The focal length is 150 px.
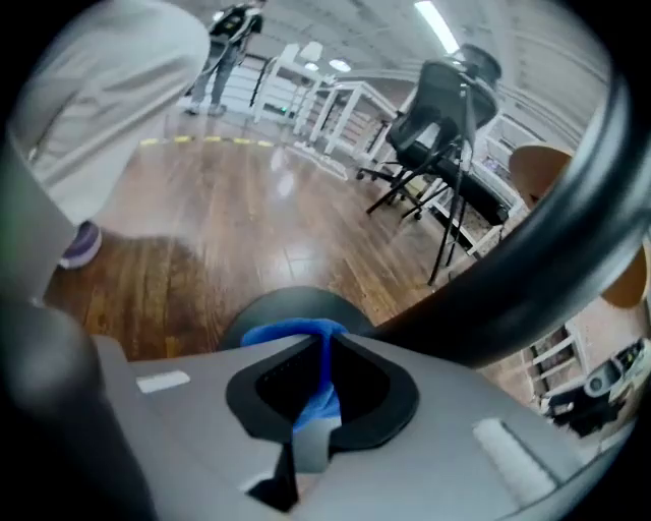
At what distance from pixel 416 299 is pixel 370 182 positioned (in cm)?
123.6

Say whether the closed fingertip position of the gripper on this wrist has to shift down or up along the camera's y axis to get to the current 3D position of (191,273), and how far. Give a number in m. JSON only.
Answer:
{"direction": "up", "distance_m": 0.026}

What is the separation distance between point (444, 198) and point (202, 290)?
3.305 m

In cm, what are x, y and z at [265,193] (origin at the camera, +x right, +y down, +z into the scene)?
(-20.7, -21.4, 47.3)

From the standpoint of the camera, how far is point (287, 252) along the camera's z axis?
35.2 cm

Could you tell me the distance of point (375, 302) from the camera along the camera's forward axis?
0.373 metres

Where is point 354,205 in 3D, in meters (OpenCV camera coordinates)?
(0.132, -0.265, 0.743)

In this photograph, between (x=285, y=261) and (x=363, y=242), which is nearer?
(x=285, y=261)

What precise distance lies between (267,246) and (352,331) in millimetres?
255

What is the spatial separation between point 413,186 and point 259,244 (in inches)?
100.74

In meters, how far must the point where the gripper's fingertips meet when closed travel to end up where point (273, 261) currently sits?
0.245

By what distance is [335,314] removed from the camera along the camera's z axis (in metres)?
0.283

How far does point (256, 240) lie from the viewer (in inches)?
13.16

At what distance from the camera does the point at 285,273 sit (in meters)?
0.315

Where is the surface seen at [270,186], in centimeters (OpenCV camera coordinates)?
(-21.1, -25.9, 51.3)

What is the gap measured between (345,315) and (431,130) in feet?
3.826

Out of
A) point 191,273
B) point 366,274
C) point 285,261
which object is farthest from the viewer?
point 366,274

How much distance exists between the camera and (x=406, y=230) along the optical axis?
888mm

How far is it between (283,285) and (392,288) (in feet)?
1.048

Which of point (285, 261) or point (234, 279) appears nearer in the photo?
point (234, 279)

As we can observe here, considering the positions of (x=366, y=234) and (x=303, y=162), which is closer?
(x=366, y=234)

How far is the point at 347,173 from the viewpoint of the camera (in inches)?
45.64

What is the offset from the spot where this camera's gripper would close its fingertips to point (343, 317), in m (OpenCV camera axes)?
(0.036, 0.063, 0.180)

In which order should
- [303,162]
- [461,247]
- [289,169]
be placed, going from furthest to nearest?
1. [461,247]
2. [303,162]
3. [289,169]

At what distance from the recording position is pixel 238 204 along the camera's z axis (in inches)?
15.11

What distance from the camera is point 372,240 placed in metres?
0.584

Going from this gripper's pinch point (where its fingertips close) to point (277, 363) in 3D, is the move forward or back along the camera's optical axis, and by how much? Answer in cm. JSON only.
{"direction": "back", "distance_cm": 3.9}
